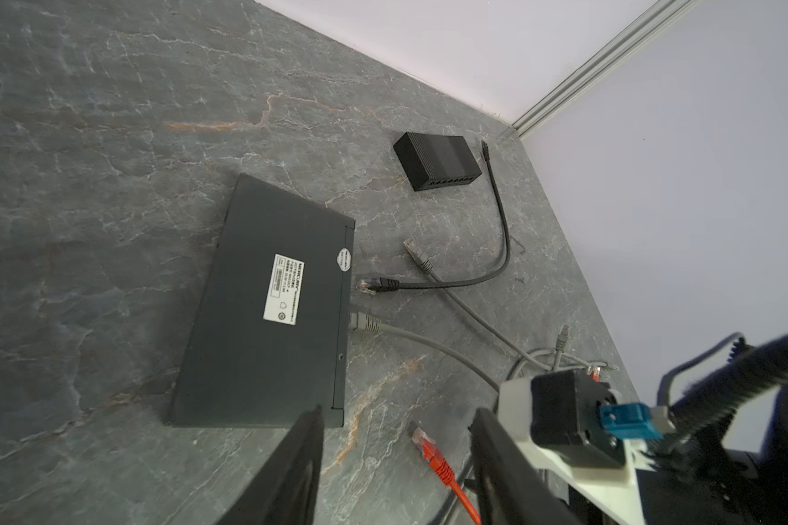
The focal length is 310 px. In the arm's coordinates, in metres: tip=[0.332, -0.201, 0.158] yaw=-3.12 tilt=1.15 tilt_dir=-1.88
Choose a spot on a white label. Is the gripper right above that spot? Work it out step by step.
White label: pixel (285, 282)
Spot straight below the gripper: (255, 451)
Error right in the image ≈ -0.009 m, after correcting for the viewing angle (in raw pixels, the point is right of the landing spot)
Error up in the image ≈ 0.095 m
Image right, in the arm's axes = (cos(yaw), sin(yaw)) = (cos(-3.12), sin(-3.12)) = (-1.000, -0.022)
Image up, in the arm's axes = (-sin(yaw), cos(yaw)) = (0.022, -1.000)
Move = error right × image right + error up × image up = -0.009 × (-1.000, -0.022) + 0.095 × (0.022, -1.000) = (0.011, -0.095) m
New position = tip + move = (0.332, -0.201) + (0.011, -0.095) = (0.343, -0.296) m
Distance to move = √(0.011² + (-0.095)²) = 0.096 m
Lined up (within 0.02 m)? 0.096 ≥ 0.02, so no
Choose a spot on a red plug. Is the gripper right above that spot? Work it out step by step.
Red plug: pixel (433, 456)
Spot straight below the gripper: (255, 451)
Error right in the image ≈ 0.136 m
Error up in the image ≈ -0.003 m
Image right, in the arm's axes = (cos(yaw), sin(yaw)) = (cos(-3.12), sin(-3.12)) = (-1.000, -0.022)
Image up, in the arm's axes = (-sin(yaw), cos(yaw)) = (0.022, -1.000)
Move = error right × image right + error up × image up = 0.136 × (-1.000, -0.022) + (-0.003) × (0.022, -1.000) = (-0.136, 0.000) m
New position = tip + move = (0.332, -0.201) + (-0.136, 0.000) = (0.196, -0.201) m
Distance to move = √((-0.136)² + 0.000²) = 0.136 m
Lined up (within 0.02 m)? 0.136 ≥ 0.02, so no
